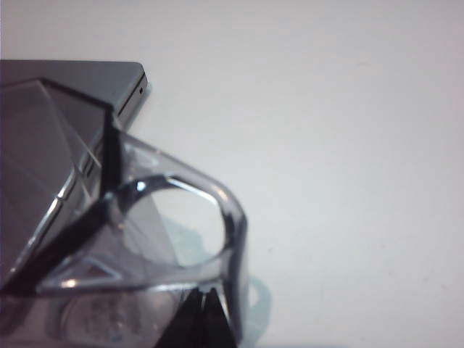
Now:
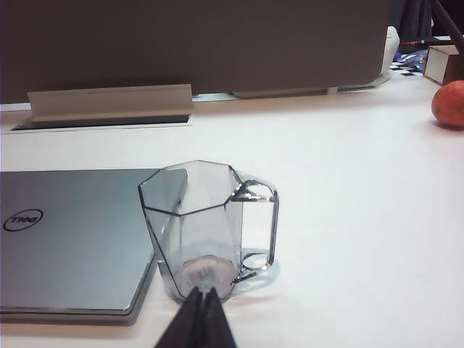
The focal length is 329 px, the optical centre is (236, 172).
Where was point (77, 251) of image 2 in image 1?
out of view
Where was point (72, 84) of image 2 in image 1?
out of view
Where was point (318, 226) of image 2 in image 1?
[370, 209]
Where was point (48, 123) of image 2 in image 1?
out of view
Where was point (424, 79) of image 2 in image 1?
out of view
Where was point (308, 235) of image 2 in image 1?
[345, 232]
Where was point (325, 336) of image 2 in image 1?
out of view
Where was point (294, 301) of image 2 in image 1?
out of view
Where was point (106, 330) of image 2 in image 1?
out of view
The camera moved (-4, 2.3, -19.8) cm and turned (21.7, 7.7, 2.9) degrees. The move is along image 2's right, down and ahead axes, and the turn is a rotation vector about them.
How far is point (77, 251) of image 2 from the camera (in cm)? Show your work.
In image 1: out of view, so can't triangulate
Depth ≈ 32.2 cm
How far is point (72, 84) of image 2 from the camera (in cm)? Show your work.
In image 1: out of view, so can't triangulate
Depth ≈ 76.3 cm
